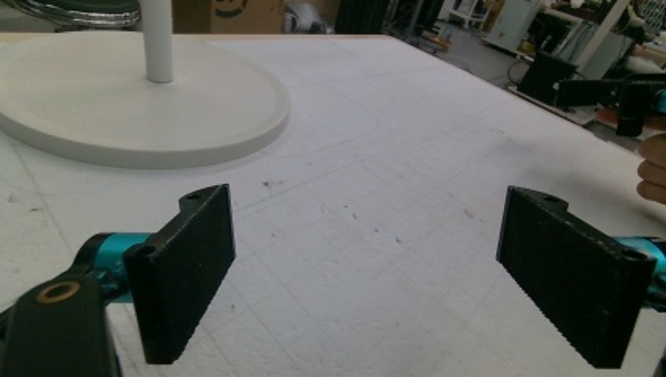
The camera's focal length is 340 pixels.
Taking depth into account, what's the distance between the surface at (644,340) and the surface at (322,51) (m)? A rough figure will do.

0.44 m

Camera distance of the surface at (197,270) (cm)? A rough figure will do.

8 cm

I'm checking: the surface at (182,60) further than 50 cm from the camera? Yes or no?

no

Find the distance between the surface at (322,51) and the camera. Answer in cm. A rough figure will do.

47 cm

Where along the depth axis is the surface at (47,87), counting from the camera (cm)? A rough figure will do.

22 cm

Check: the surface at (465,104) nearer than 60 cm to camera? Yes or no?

yes

